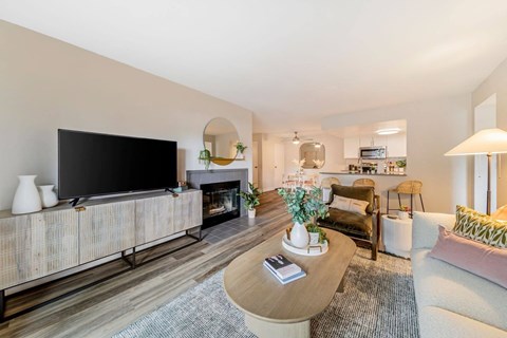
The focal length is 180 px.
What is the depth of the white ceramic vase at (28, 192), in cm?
159.1
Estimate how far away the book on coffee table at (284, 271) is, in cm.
134.5
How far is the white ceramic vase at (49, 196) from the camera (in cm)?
177.8
